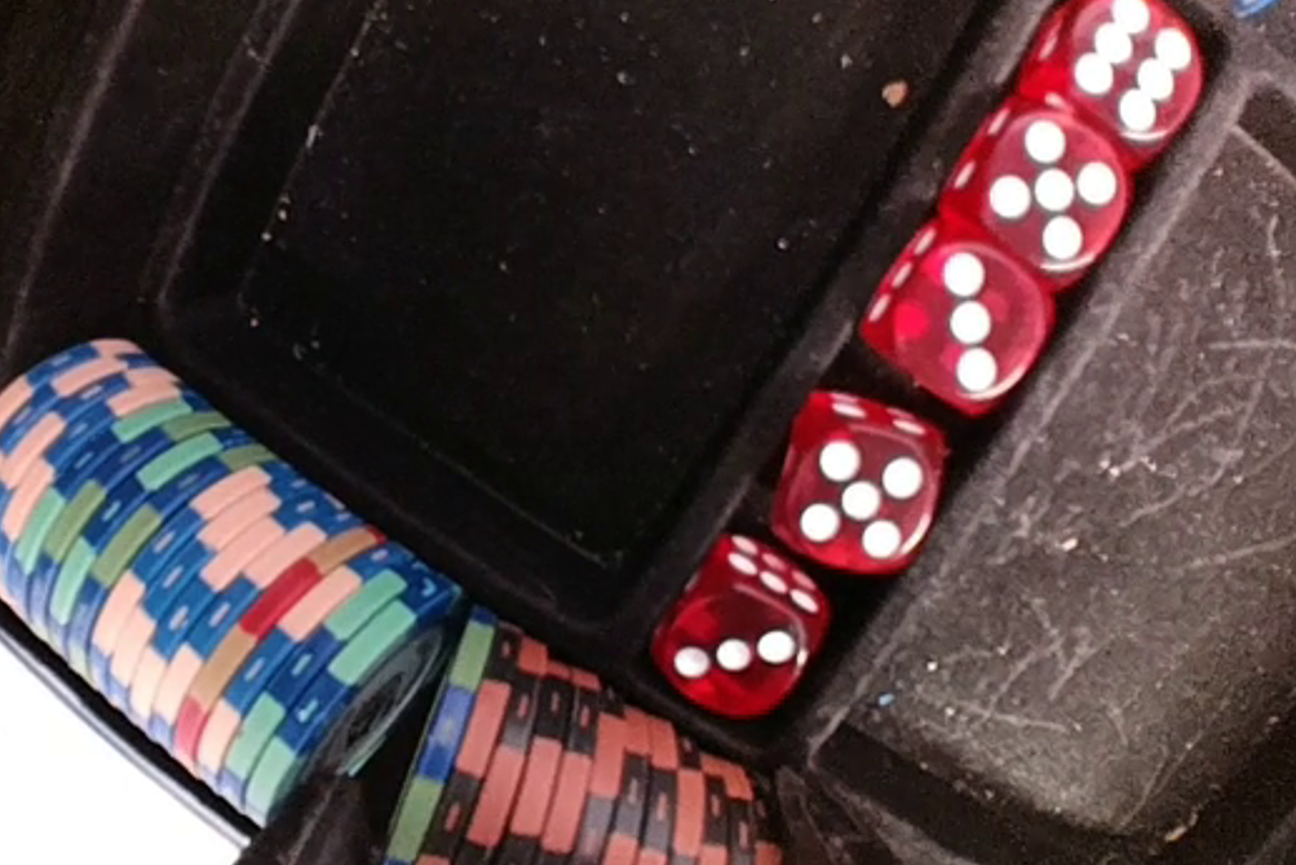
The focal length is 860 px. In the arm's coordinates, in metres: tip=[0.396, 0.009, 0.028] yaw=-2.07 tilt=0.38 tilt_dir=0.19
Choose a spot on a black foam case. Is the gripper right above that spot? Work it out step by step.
Black foam case: pixel (520, 219)
Spot straight below the gripper: (564, 813)
Offset right in the image: about -0.011 m
Offset up in the image: about 0.069 m
Image right, in the arm's axes = (cos(yaw), sin(yaw)) = (cos(-2.07), sin(-2.07)) = (-0.479, -0.878)
Image up, in the arm's axes = (-sin(yaw), cos(yaw)) = (0.878, -0.479)
Move = offset right * image right + offset up * image up = -0.011 * (-0.479, -0.878) + 0.069 * (0.878, -0.479) = (0.066, -0.023) m
New position = tip + move = (0.396, 0.009) + (0.066, -0.023) = (0.462, -0.014) m
Distance to move = sqrt(0.066^2 + (-0.023)^2) = 0.070 m
Lined up (within 0.02 m)? 0.070 >= 0.02, so no
